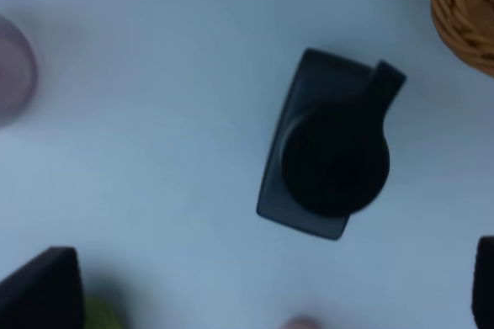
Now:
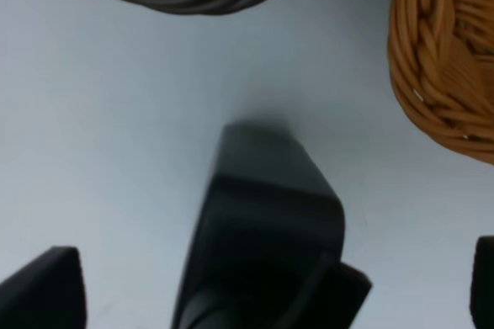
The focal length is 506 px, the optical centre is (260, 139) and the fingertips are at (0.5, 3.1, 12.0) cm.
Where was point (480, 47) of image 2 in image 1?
out of view
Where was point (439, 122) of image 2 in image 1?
[463, 43]
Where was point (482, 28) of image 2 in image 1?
out of view
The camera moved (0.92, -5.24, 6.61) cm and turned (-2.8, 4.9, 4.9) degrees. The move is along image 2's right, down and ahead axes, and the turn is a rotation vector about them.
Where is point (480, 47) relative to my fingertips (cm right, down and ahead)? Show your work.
Match in image 1: out of view, so can't triangulate
Estimated depth ≈ 19.6 cm
Right of the camera = (x - centre x) × depth / focal length = (480 - 260) × 19.6 / 506 = 8.5 cm
Down from the camera = (y - centre y) × depth / focal length = (47 - 139) × 19.6 / 506 = -3.6 cm
Offset = (right, down, depth) - fingertips = (8.5, -3.6, 19.6) - (0.5, 3.1, 12.0) = (8.0, -6.7, 7.6) cm
Between the fingers? no
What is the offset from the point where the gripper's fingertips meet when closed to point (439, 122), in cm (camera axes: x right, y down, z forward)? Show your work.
Match in image 1: (463, 43)
Lens distortion: small
With the camera's turn undone = (463, 43) rotated by (2.8, -4.9, -4.9) degrees = (407, 5)
Shift in y = 5 - 122 = -117 px
Pixels from centre = 5 - 139 = -134 px
Depth = (focal length × move down - pixels from centre × move ahead) / shift = (506 × (-5.24) - (-134) × 6.61) / (-117) = (-2651.44 - (-885.74)) / (-117) = -1765.7 / (-117) = 15.1 cm
Right of the camera = (x - centre x) × depth / focal length = (439 - 260) × 15.1 / 506 = 5.3 cm
Down from the camera = (y - centre y) × depth / focal length = (122 - 139) × 15.1 / 506 = -0.5 cm
Offset = (right, down, depth) - fingertips = (5.3, -0.5, 15.1) - (0.5, 3.1, 12.0) = (4.8, -3.6, 3.1) cm
Between the fingers? no
